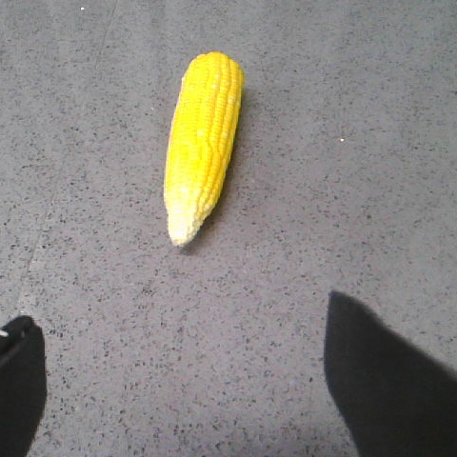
<question>In the camera on the hand, the corn @ [204, 124] is how much up or down from the gripper center line? (Unit: m)</question>
<answer>0.015 m up</answer>
<question>How much does the wrist need to advance for the fingertips to be even with the corn @ [204, 124]? (Unit: m)</question>
<answer>approx. 0.246 m</answer>
<question>Determine if the corn @ [204, 124] is positioned left of the end effector. Write 1 for yes and 0 for no.</question>
<answer>0</answer>
